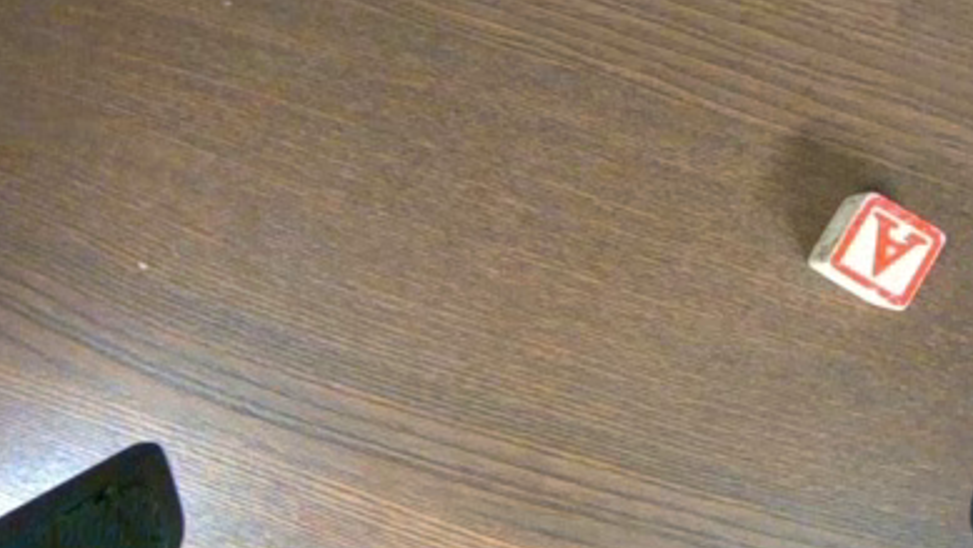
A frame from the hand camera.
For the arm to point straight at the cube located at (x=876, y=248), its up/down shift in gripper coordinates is 2.5 inches down.
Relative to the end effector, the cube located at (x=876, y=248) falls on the right.
